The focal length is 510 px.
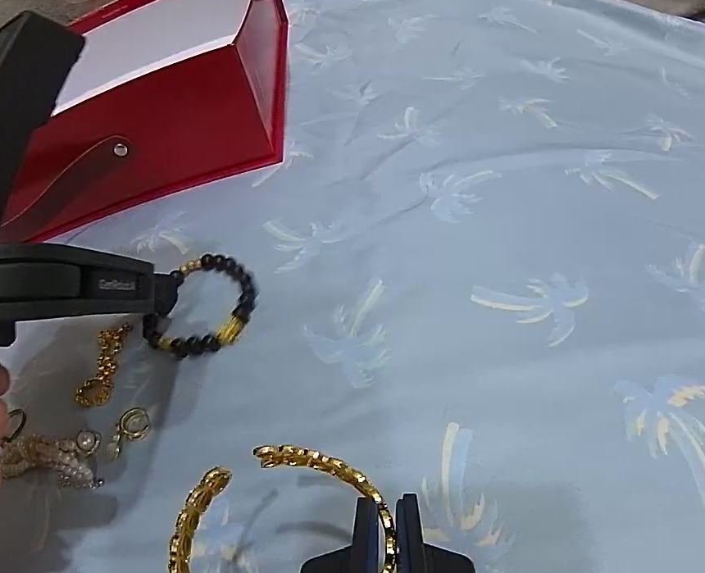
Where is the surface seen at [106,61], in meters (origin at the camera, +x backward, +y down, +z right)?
(-0.477, -0.261, -0.268)

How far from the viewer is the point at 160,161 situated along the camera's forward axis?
1.059ft

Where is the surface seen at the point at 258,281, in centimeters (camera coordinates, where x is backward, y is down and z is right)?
(-25.0, -0.3, -4.6)

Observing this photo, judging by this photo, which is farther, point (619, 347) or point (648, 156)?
point (648, 156)

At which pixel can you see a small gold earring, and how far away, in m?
(134, 425), 0.202 m

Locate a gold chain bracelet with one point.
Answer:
(255, 520)

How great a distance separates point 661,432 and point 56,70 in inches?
9.55

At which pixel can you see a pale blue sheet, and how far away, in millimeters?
(550, 184), 266 millimeters

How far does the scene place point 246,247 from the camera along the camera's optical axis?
27.3cm

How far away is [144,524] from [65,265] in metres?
0.102

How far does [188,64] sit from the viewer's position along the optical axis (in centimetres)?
26.9

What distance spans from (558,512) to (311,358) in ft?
0.374

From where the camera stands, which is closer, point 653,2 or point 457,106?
point 457,106

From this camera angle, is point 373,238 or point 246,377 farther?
point 373,238

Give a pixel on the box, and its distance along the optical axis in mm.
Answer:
[189, 110], 296 mm

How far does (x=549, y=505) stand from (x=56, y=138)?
1.133 ft

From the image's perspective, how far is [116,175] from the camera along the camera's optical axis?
1.062 ft

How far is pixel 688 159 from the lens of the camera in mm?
274

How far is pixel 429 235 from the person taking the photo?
250mm

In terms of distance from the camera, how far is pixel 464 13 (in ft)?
1.434

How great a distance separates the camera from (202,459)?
0.602 ft
